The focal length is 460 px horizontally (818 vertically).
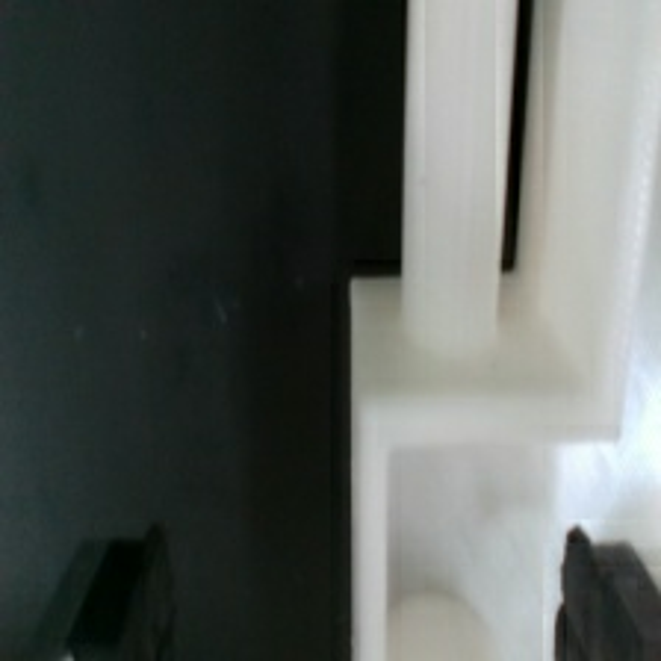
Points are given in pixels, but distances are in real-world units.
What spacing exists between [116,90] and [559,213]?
76 mm

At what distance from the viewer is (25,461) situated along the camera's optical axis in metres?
0.10

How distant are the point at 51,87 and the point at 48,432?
0.127 ft

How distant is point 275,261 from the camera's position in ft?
0.29

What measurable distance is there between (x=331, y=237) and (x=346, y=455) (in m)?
0.03

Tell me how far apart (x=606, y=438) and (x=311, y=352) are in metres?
0.06

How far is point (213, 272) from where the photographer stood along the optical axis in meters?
0.09

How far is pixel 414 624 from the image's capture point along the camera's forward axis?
9.7 cm

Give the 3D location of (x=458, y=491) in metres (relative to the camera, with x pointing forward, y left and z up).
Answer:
(0.096, -0.026, -0.019)

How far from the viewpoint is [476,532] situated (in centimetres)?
9.8

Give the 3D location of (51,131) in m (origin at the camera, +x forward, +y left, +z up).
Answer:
(0.082, 0.050, 0.019)

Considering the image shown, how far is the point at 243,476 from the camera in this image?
0.318 feet

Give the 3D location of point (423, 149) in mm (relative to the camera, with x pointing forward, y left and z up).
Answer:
(68, -13, 14)

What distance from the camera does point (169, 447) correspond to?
95 millimetres

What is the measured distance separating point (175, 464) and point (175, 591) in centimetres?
1.8

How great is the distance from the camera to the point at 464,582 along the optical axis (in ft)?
0.33

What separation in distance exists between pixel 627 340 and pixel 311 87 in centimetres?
6.6

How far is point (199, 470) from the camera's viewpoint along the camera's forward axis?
0.10 meters
